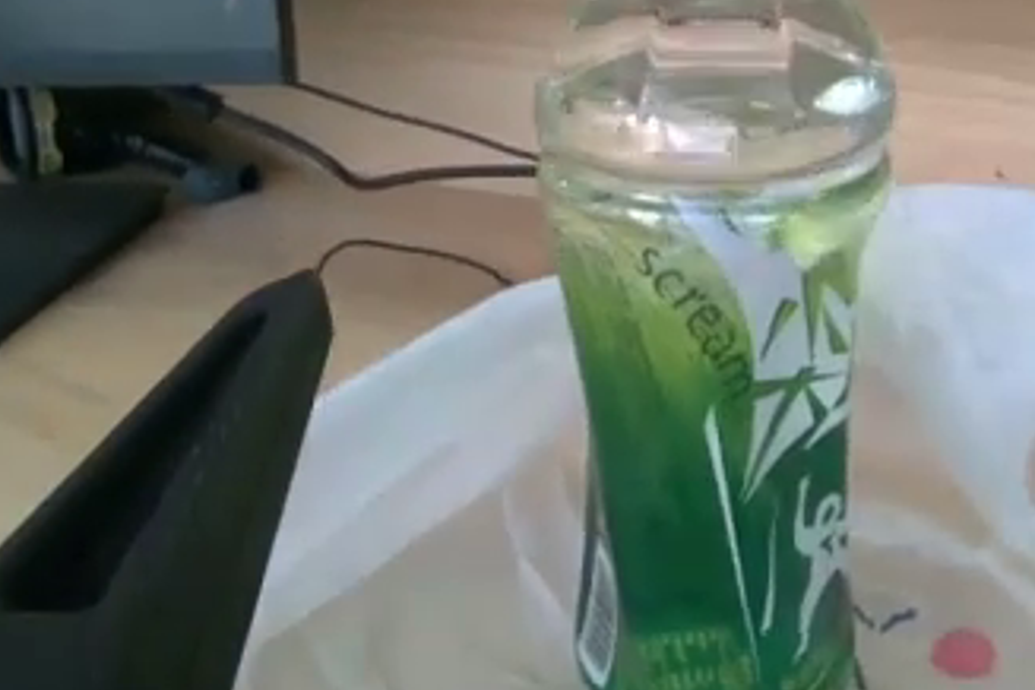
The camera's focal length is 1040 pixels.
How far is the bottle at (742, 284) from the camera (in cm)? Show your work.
Physical size: about 5.3 cm
Endpoints: (561, 284), (859, 284)
Apparent size = 859 - 561 = 298 px
Depth = focal length * physical size / apparent size = 1040 * 5.3 / 298 = 18.5 cm
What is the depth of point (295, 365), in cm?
10.7
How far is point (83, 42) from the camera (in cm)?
43.7
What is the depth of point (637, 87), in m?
0.160
